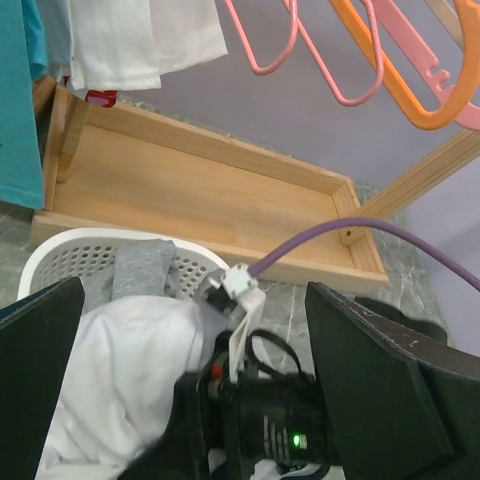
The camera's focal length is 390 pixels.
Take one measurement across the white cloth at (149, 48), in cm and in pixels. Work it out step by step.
True size ≈ 13.3 cm
Opposite edges: (47, 48), (226, 48)
Apparent size = 226 − 47 = 179 px
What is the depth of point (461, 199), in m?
0.851
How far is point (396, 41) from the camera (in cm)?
32.2
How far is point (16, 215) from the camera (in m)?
0.469
